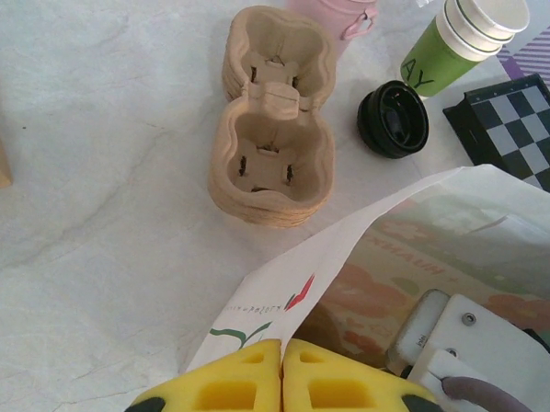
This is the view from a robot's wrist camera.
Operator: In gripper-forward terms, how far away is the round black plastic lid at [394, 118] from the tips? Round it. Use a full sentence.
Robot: Moving straight along its axis, the tool tip reaches the level of the round black plastic lid at [394, 118] after 39 centimetres.
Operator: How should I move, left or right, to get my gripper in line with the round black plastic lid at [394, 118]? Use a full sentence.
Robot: From the hand's current position, the round black plastic lid at [394, 118] is to the right.
